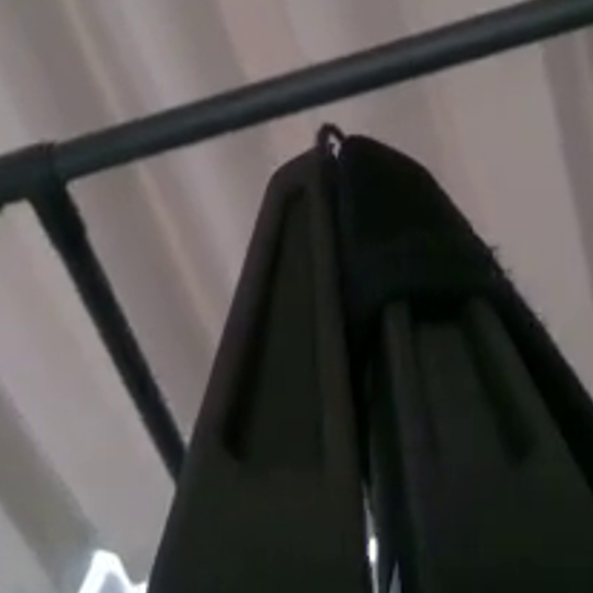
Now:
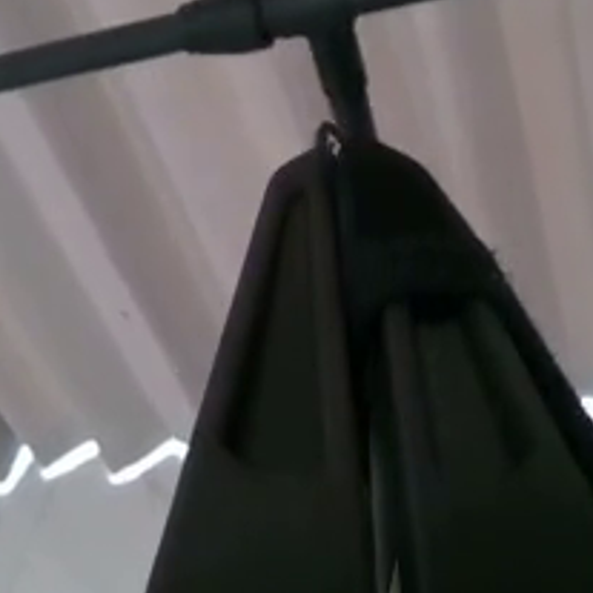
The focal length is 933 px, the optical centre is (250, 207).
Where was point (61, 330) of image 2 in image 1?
out of view
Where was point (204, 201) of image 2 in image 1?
[11, 349]
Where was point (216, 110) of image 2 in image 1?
[9, 258]
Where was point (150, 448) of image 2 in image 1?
out of view
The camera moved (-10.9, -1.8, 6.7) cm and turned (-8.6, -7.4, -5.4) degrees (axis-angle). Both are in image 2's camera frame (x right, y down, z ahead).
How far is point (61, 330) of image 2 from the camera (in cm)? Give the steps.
In image 1: out of view, so can't triangulate
Depth by eye ~ 151.2 cm
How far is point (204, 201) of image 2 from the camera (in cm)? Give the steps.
In image 1: (11, 349)
Lens distortion: small
Corrected for the turn = (11, 349) rotated by (8.6, 7.4, 5.4) degrees = (132, 189)
Parallax in x = 132 - 204 = -72 px
Pixels from centre = 132 - 250 = -118 px
Depth = (focal length * move right - pixels from centre * move ahead) / parallax = (933 * (-10.9) - (-118) * 6.7) / (-72) = (-10169.7 - (-790.6)) / (-72) = -9379.1 / (-72) = 130.3 cm
